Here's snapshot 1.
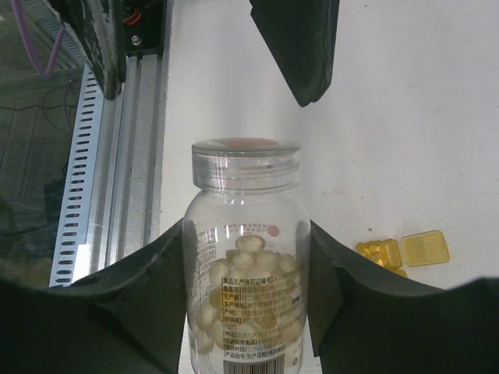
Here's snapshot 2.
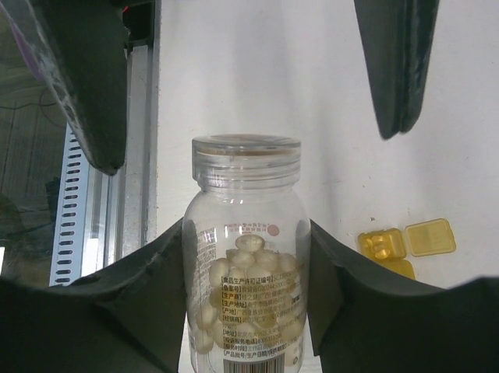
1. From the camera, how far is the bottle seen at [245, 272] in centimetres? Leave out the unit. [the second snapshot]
10.0
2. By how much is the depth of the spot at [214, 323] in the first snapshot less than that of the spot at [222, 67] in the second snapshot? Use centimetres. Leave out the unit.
27.2
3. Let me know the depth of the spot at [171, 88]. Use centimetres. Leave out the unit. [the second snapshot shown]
38.1
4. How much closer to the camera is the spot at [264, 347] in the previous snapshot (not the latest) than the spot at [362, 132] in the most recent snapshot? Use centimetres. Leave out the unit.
22.3
